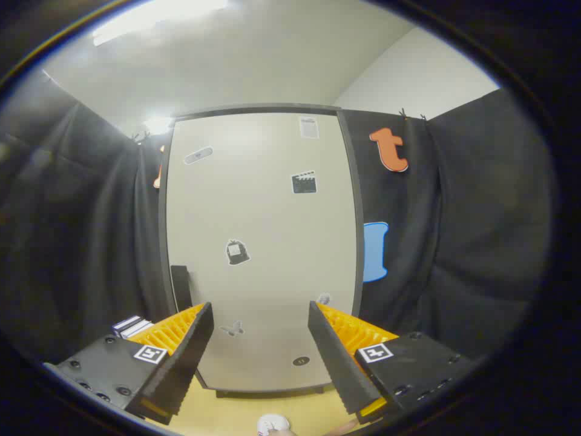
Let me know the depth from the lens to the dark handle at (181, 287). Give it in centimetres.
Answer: 28.2 centimetres
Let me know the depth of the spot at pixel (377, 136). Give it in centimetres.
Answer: 91.6 centimetres
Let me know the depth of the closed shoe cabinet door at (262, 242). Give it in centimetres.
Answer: 33.5 centimetres
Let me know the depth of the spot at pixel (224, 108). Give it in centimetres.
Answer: 34.9 centimetres
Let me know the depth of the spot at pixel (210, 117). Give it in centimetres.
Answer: 34.4 centimetres
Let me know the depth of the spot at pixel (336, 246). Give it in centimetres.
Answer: 35.1 centimetres
